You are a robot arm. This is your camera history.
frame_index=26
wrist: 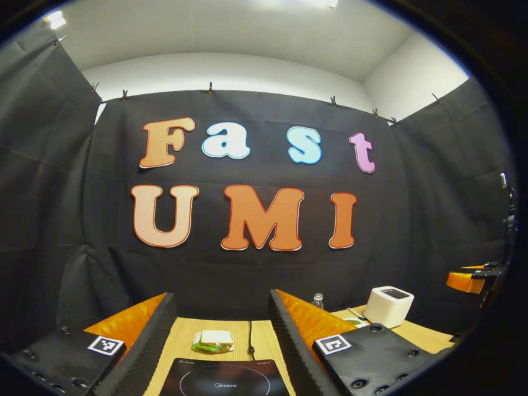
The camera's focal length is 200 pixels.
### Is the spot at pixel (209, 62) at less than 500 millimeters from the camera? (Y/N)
N

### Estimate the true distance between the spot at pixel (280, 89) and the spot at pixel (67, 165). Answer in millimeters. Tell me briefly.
I get 1420 millimeters.

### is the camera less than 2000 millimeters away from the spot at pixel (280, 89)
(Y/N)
Y

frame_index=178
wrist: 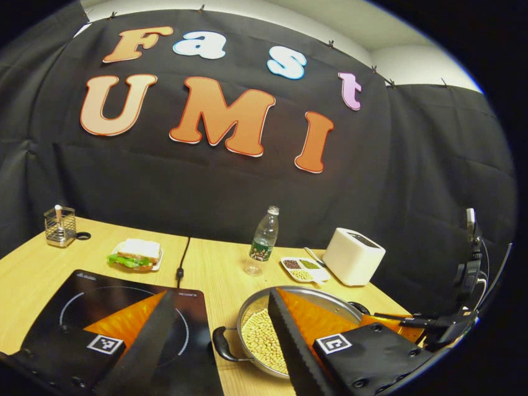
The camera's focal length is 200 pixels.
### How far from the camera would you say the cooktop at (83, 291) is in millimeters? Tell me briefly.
Somewhere near 193 millimeters.

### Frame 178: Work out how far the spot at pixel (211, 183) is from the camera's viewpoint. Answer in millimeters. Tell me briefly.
700 millimeters from the camera.

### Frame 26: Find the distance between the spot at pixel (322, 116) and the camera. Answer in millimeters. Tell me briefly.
1115 millimeters.

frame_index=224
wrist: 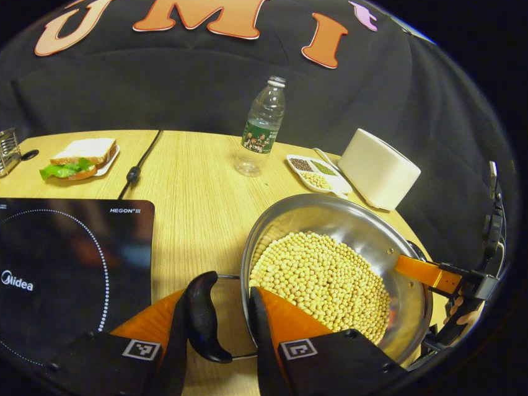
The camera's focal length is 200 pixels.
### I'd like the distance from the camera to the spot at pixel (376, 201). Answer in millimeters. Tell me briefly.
452 millimeters or so.

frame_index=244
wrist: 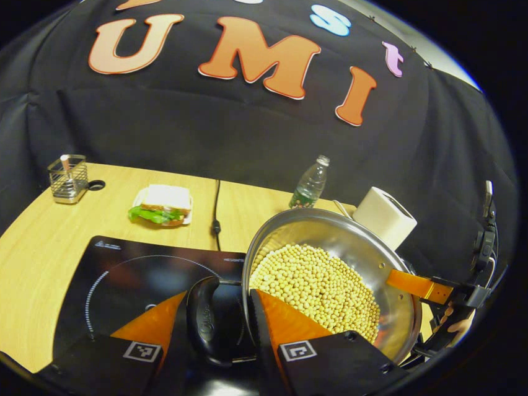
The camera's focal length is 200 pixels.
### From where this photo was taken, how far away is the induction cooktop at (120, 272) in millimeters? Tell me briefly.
192 millimeters.

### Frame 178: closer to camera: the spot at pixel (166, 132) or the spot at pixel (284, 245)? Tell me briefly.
That's the spot at pixel (166, 132).

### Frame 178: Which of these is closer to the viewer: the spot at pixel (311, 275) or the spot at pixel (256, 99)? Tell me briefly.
The spot at pixel (311, 275) is the nearer one.

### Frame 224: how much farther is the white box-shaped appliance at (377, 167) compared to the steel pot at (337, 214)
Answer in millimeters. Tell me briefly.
It's 166 millimeters deeper.

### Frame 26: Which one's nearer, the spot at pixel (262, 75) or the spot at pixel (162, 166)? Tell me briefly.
The spot at pixel (162, 166).

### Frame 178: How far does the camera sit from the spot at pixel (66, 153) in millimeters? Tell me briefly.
460 millimeters.

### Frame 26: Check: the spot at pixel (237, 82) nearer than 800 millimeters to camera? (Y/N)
N

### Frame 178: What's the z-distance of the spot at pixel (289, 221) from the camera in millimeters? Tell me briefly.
Maybe 849 millimeters.

